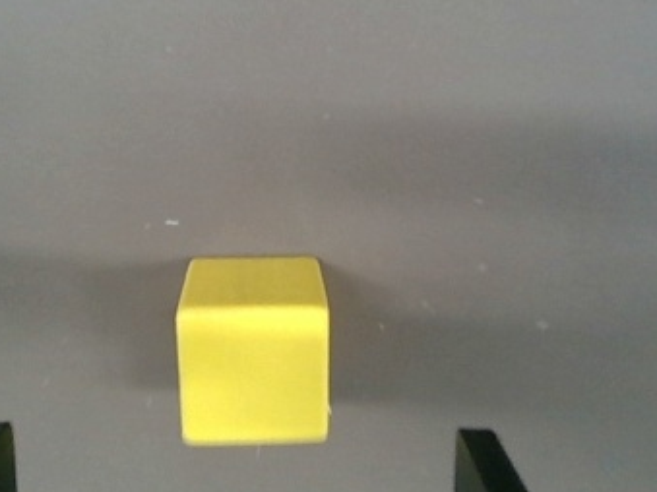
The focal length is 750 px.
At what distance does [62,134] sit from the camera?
27.0cm

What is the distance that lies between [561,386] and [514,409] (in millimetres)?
21

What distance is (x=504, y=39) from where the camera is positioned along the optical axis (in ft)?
0.882

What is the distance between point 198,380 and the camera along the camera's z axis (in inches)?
9.87

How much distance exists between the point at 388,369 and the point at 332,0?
147 millimetres

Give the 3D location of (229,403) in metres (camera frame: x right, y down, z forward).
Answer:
(-0.033, 0.052, 0.255)

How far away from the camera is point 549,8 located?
266 mm

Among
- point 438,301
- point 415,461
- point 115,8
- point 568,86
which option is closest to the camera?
point 115,8

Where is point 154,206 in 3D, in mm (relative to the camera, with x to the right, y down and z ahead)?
(-66, -15, 282)

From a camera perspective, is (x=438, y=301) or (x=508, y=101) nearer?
(x=508, y=101)

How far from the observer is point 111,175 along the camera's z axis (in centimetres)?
27.7

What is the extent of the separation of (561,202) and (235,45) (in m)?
0.137

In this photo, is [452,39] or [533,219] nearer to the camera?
[452,39]

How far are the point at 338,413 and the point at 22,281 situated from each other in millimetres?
137

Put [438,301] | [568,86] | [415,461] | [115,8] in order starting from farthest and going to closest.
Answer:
[415,461], [438,301], [568,86], [115,8]

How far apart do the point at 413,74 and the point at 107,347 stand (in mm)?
161

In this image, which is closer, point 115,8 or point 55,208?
point 115,8

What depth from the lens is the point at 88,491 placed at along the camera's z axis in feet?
1.058

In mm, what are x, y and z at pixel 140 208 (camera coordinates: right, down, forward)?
(-71, -15, 282)

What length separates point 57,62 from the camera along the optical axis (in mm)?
261

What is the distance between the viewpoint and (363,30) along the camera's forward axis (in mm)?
264

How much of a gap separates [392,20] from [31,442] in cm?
22.4

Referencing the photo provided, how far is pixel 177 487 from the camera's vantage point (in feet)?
1.065
